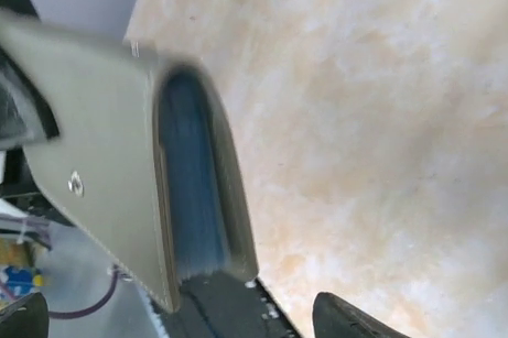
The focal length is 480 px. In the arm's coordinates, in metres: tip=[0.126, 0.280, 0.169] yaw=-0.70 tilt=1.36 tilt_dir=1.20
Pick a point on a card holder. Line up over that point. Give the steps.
Card holder: pixel (101, 157)
Spot straight below the gripper: (456, 332)
Offset right in the picture ~ 0.005 m (as if seen from straight overhead; perspective puts the point's pixel left of the landing spot)
Offset up in the picture ~ 0.039 m
Picture right, in the arm's axes = (cos(yaw), sin(yaw)) = (cos(-0.70), sin(-0.70)) = (0.765, -0.644)
Picture up, in the arm's axes = (-sin(yaw), cos(yaw)) = (0.644, 0.765)
Move = offset right * picture right + offset up * picture up = 0.005 * (0.765, -0.644) + 0.039 * (0.644, 0.765) = (0.029, 0.027) m
New position = tip + move = (0.126, 0.280) + (0.029, 0.027) = (0.155, 0.307) m
Distance to move = sqrt(0.029**2 + 0.027**2) = 0.040 m
Lined up before the move (within 0.02 m)? 0.040 >= 0.02, so no
